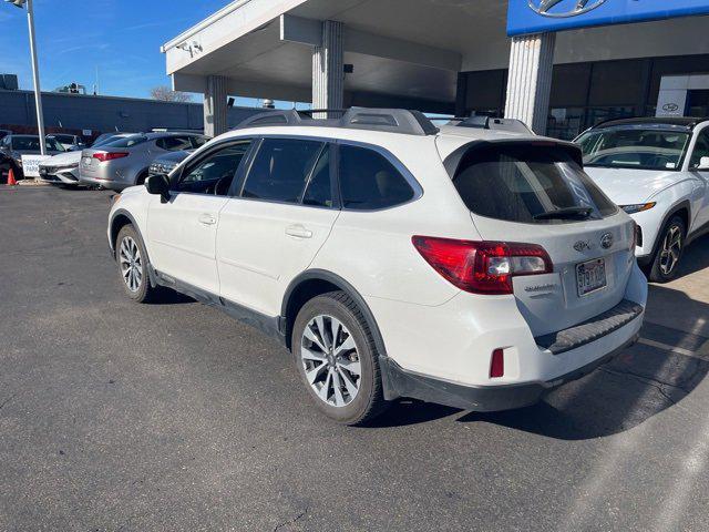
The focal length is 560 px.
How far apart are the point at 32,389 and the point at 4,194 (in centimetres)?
1299

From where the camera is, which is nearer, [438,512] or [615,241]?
[438,512]

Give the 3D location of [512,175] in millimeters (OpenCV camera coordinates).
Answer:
(834, -477, 2949)

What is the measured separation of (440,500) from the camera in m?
2.62

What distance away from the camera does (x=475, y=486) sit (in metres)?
2.75

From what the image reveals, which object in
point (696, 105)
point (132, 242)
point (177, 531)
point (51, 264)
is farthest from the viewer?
point (696, 105)

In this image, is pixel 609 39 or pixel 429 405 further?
pixel 609 39

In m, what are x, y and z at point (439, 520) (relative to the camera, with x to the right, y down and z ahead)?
(0.38, 1.13, 2.49)

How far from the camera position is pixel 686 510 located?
8.46ft

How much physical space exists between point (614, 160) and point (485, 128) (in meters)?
4.30

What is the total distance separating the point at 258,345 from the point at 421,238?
7.09 feet

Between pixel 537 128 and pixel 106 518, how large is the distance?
10.0m

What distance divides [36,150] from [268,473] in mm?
20882

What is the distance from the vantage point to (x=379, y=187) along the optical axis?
3.08 m

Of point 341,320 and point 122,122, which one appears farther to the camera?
point 122,122

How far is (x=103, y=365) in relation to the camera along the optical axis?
402cm

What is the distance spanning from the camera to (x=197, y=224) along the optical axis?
4297mm

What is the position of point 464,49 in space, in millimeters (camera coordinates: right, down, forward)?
(3536, -6948, 17906)

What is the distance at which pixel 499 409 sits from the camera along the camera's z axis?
2695 mm

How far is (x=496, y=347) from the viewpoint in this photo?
8.42ft

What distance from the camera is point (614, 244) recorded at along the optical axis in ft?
10.5

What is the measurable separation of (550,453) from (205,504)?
5.94 ft

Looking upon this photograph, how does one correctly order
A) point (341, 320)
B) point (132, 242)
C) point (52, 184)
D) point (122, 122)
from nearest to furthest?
point (341, 320) < point (132, 242) < point (52, 184) < point (122, 122)
